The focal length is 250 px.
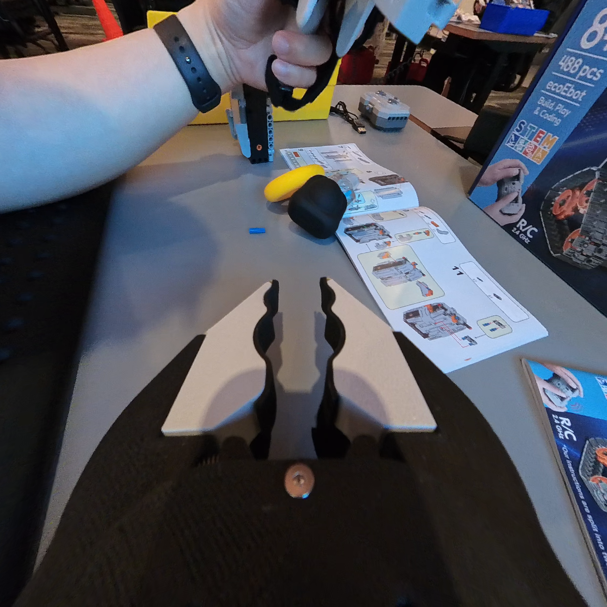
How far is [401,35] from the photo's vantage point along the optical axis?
7.828 feet

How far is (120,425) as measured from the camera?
0.210 feet

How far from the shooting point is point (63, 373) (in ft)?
0.508

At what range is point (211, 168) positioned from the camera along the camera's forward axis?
33.3 centimetres

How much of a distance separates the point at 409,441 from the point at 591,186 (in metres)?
0.298

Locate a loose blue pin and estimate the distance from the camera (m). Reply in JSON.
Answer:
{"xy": [256, 230], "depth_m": 0.257}

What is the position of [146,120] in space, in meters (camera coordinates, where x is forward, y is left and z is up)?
(0.218, 0.134, 0.157)

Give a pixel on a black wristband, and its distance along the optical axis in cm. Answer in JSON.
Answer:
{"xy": [193, 62], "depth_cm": 21.1}

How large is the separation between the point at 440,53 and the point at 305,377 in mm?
2999

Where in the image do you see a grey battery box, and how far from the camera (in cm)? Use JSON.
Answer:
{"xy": [384, 110], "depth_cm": 42.8}

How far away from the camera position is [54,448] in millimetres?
137

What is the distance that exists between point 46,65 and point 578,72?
417 millimetres

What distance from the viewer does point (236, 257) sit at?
0.238 metres

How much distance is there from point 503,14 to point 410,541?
2471 millimetres

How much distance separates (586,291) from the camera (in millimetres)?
233

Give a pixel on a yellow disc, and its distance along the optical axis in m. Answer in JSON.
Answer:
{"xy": [292, 185], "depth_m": 0.248}

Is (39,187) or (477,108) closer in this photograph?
(39,187)

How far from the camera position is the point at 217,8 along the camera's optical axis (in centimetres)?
19.1

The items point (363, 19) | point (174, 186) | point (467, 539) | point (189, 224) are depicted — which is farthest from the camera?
point (174, 186)

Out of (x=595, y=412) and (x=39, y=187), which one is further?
(x=39, y=187)

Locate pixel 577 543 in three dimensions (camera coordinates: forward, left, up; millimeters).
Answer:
(131, -141, -123)
